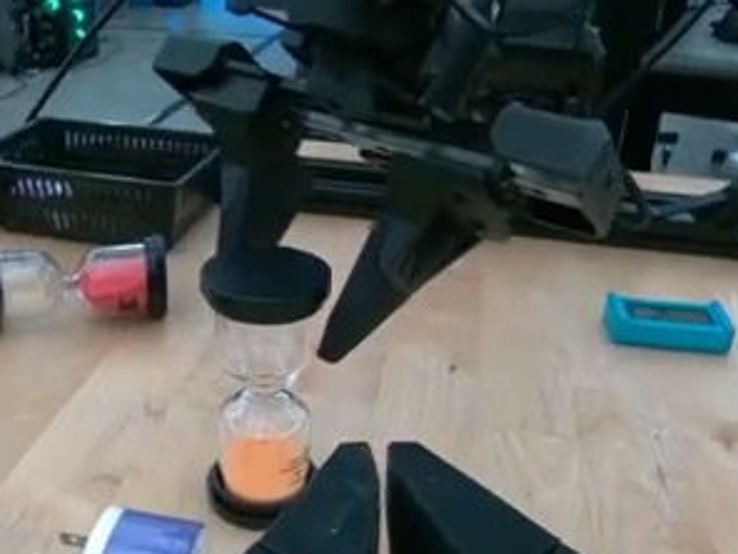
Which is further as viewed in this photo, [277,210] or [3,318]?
[3,318]

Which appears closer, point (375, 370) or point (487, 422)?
point (487, 422)

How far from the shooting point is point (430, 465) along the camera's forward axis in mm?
96

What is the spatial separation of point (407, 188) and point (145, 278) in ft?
0.660

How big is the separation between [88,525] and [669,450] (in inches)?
9.92

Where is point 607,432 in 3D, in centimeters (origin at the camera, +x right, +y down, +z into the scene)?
(10.8, 7.2, 37.7)

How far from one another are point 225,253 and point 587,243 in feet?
1.146

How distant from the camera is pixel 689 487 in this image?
1.135 ft

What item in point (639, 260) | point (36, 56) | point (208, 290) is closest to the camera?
point (208, 290)

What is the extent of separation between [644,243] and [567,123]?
352mm

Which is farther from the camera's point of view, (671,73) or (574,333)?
(671,73)

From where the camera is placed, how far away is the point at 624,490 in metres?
0.341

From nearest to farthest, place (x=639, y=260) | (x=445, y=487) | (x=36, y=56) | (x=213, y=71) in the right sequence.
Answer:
(x=445, y=487) < (x=213, y=71) < (x=639, y=260) < (x=36, y=56)

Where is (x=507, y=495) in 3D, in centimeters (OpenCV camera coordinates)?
(5.6, 9.0, 33.3)

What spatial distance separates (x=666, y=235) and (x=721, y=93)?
37.6cm

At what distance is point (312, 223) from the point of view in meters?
0.574

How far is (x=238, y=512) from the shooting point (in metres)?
0.297

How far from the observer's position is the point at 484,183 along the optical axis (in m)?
0.259

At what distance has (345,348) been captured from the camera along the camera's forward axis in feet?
0.931

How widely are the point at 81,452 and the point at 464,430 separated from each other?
0.170m

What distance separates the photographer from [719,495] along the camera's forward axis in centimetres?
34.3

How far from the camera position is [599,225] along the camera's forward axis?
0.893 ft

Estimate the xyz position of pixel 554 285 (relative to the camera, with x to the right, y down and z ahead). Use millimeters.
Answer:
(114, 6, 512)
